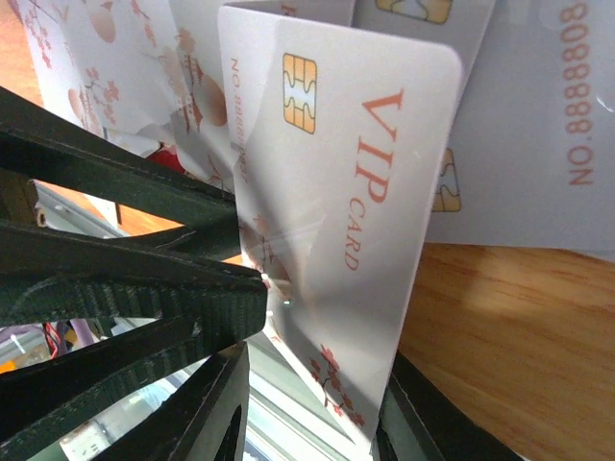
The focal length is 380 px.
The depth at the spot at pixel (491, 194) is 61 millimetres.
The z-distance from the camera to the spot at pixel (158, 274) is 69 millimetres.
The vector from the spot at pixel (395, 419) to the spot at pixel (525, 271) has a length of 36 millimetres.
distance from the spot at pixel (491, 194) to the spot at pixel (124, 108) is roughly 116 millimetres
The offset in depth of the spot at pixel (124, 108) relative to the spot at pixel (395, 419) is 53 millimetres.
Of the spot at pixel (33, 159) and the spot at pixel (525, 271), the one with the larger depth is the spot at pixel (33, 159).
Seen from the camera, the spot at pixel (116, 274) lies at a depth of 64 millimetres.
